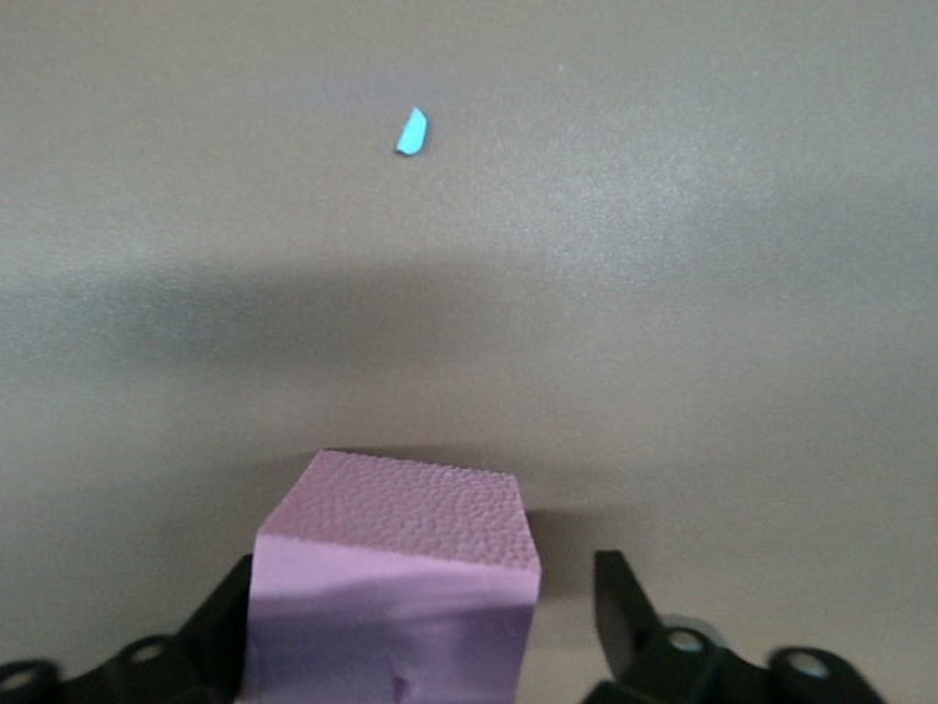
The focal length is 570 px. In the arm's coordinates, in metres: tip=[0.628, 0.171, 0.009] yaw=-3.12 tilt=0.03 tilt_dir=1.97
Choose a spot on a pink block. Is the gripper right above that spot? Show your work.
Pink block: pixel (396, 588)
Spot straight below the gripper: (435, 560)
Error right in the image ≈ -0.006 m
Error up in the image ≈ 0.019 m, after correcting for the viewing angle (in raw pixels, the point is below the landing spot)
Image right, in the arm's axes = (cos(yaw), sin(yaw)) = (cos(-3.12), sin(-3.12)) = (-1.000, -0.022)
Image up, in the arm's axes = (-sin(yaw), cos(yaw)) = (0.022, -1.000)
Move = error right × image right + error up × image up = -0.006 × (-1.000, -0.022) + 0.019 × (0.022, -1.000) = (0.006, -0.019) m
Target = tip + move = (0.628, 0.171) + (0.006, -0.019) = (0.634, 0.152) m
Distance to move = √(0.006² + (-0.019)²) = 0.01992 m
Lined up (within 0.02 m)? 0.01992 < 0.02, so yes
